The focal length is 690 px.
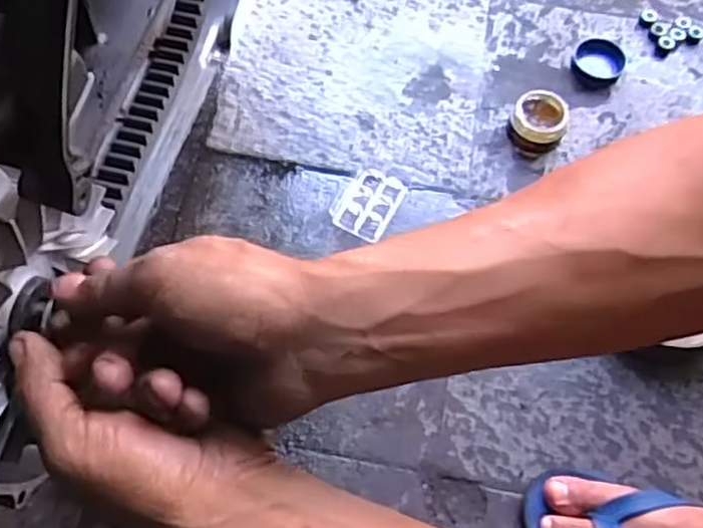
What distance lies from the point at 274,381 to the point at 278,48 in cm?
62.8

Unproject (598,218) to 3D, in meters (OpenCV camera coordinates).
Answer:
(0.104, -0.019, 0.297)

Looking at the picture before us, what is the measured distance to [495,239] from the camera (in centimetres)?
29.7

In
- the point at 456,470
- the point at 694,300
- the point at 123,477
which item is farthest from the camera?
the point at 456,470

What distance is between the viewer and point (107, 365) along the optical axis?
0.29m

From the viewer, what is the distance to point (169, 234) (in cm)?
72.7

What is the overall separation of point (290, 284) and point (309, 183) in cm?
48.1

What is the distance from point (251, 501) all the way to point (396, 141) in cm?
55.2

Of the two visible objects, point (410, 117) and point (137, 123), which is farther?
point (410, 117)

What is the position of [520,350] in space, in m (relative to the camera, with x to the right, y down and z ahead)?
(0.075, 0.038, 0.307)

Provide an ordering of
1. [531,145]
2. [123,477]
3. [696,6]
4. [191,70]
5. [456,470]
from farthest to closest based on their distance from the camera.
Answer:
[696,6], [531,145], [456,470], [191,70], [123,477]

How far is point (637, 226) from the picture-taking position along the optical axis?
0.30 meters

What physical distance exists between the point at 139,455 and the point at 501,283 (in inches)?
6.51

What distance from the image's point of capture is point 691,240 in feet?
0.98

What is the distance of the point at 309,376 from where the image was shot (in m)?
0.29

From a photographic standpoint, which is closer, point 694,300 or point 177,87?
point 694,300

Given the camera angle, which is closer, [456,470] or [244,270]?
[244,270]

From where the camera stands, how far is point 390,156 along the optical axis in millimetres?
776

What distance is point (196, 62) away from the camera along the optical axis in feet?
1.64

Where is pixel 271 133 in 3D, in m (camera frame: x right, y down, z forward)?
(-0.091, -0.148, 0.782)

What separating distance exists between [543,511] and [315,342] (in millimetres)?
404

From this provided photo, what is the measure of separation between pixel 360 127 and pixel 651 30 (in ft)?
1.26

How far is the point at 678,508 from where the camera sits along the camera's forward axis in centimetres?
56.5
